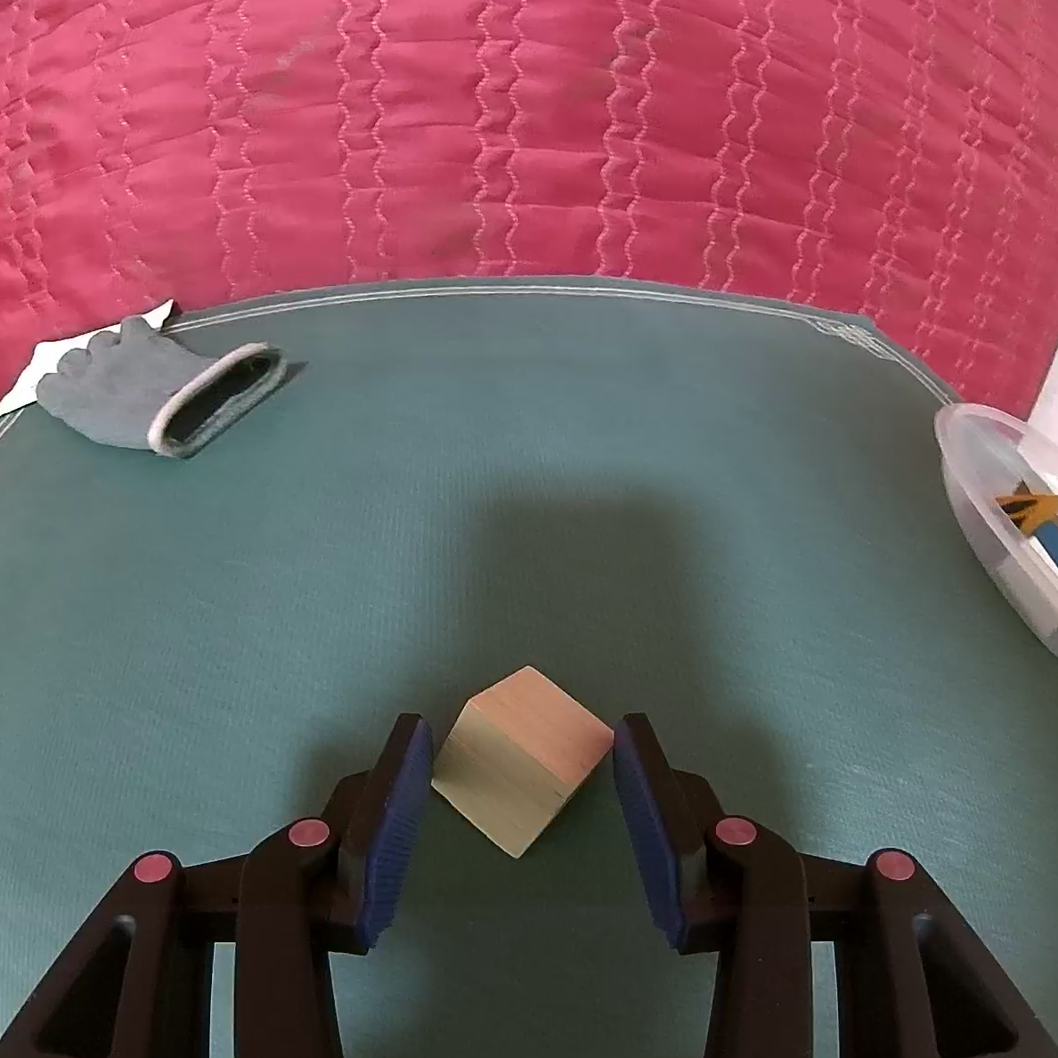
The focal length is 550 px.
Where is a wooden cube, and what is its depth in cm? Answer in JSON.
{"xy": [521, 747], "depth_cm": 11.1}
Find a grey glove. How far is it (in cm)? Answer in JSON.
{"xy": [134, 390], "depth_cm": 22.1}
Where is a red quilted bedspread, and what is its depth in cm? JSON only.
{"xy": [649, 128], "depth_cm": 31.2}
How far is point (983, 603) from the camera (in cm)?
18.2
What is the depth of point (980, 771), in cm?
12.9
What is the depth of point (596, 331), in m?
0.31
